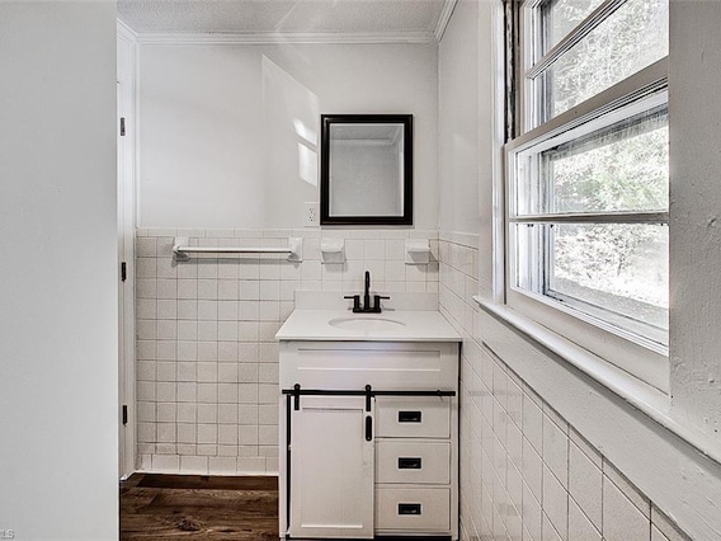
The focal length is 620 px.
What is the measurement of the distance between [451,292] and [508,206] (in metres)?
1.02

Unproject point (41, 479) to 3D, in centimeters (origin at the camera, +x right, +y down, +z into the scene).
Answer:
(-42, 27, 81)

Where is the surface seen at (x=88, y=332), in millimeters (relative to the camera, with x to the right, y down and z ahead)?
(-419, 95, 952)

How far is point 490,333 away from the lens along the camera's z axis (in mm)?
1813

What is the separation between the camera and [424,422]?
96.0 inches

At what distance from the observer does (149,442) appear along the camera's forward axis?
322 centimetres

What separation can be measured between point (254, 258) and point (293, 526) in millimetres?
1335

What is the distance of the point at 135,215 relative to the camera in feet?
10.4

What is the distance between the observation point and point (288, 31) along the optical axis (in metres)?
3.08

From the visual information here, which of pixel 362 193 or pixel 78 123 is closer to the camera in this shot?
pixel 78 123

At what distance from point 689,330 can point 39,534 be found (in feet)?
2.79

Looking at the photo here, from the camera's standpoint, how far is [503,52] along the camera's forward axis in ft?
5.88

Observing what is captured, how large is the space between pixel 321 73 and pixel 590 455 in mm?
2538

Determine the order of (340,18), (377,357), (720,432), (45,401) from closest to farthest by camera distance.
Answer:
1. (720,432)
2. (45,401)
3. (377,357)
4. (340,18)

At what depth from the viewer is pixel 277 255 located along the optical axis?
3.17 metres

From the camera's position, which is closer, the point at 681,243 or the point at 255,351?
the point at 681,243

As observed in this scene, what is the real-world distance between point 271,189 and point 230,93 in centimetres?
53

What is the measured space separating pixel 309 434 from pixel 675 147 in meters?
1.96

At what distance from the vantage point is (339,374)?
96.0 inches

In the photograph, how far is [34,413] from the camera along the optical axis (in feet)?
2.60

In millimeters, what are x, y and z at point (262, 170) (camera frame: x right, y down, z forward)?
(-503, -510, 3155)

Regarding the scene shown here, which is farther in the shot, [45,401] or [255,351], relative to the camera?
[255,351]

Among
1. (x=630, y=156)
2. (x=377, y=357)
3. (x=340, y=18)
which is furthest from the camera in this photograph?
(x=340, y=18)
